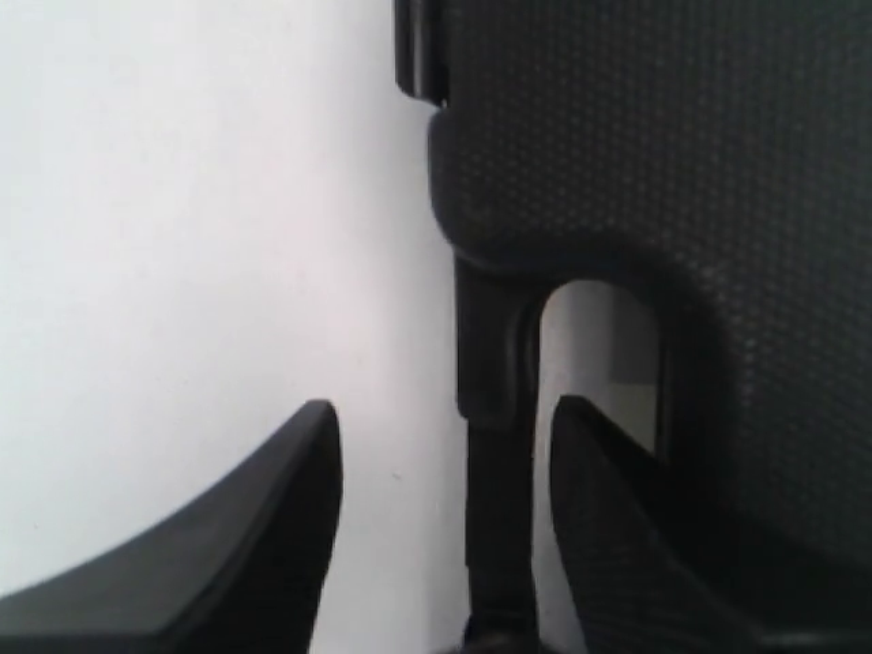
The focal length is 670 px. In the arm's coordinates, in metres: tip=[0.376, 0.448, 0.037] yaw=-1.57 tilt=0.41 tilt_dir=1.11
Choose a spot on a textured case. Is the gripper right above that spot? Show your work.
Textured case: pixel (653, 138)
Where the gripper would land: (505, 410)
Gap right in the picture ≈ 0.032 m
Gap up in the picture ≈ 0.059 m
Picture right, in the arm's axes = (cos(yaw), sin(yaw)) = (cos(-1.57), sin(-1.57)) = (0.001, -1.000)
Picture up, in the arm's axes = (-sin(yaw), cos(yaw)) = (1.000, 0.001)
Move = gap right × picture right + gap up × picture up = 0.032 × (0.001, -1.000) + 0.059 × (1.000, 0.001) = (0.059, -0.032) m
Target = tip + move = (0.376, 0.448) + (0.059, -0.032) = (0.435, 0.416) m
Length of the move = √(0.059² + (-0.032)²) = 0.067 m
Lined up (within 0.02 m)? 0.067 ≥ 0.02, so no
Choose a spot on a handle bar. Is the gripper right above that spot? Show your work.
Handle bar: pixel (496, 368)
Where the gripper would land: (505, 410)
Gap right in the picture ≈ 0.009 m
Gap up in the picture ≈ 0.023 m
Picture right, in the arm's axes = (cos(yaw), sin(yaw)) = (cos(-1.57), sin(-1.57)) = (0.001, -1.000)
Picture up, in the arm's axes = (-sin(yaw), cos(yaw)) = (1.000, 0.001)
Move = gap right × picture right + gap up × picture up = 0.009 × (0.001, -1.000) + 0.023 × (1.000, 0.001) = (0.023, -0.009) m
Target = tip + move = (0.376, 0.448) + (0.023, -0.009) = (0.399, 0.439) m
Length of the move = √(0.023² + (-0.009)²) = 0.025 m
Lined up (within 0.02 m)? 0.025 ≥ 0.02, so no
